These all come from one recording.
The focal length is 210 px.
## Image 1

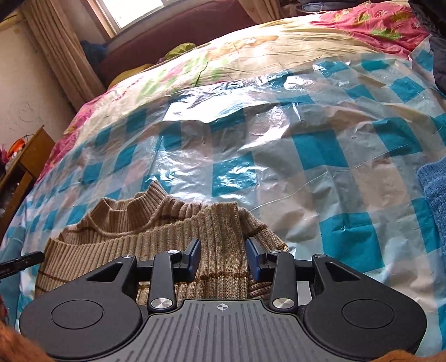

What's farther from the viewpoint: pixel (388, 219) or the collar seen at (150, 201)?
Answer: The collar seen at (150, 201) is the more distant one.
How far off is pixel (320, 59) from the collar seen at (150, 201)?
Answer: I'd say 44.0 centimetres.
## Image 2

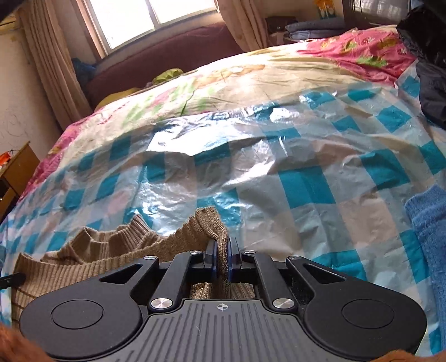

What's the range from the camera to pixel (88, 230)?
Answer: The depth is 25.6 centimetres.
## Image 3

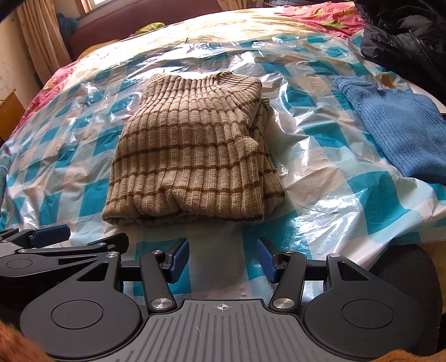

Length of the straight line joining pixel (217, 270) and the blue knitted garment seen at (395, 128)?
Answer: approx 28.5 centimetres
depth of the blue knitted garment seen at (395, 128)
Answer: It's roughly 19.9 centimetres from the lens.
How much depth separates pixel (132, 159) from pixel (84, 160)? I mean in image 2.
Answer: 6.3 centimetres.
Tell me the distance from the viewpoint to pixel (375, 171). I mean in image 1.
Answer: Approximately 17.4 centimetres.
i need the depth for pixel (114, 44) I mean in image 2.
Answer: It's about 165.7 centimetres away.
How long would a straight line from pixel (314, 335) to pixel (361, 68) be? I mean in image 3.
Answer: About 51.9 centimetres, straight-line.
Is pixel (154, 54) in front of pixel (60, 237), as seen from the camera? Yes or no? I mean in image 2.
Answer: No.
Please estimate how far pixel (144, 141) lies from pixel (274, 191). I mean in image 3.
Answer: They're about 14.7 centimetres apart.
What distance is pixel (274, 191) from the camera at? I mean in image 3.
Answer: 18.4 centimetres, roughly.
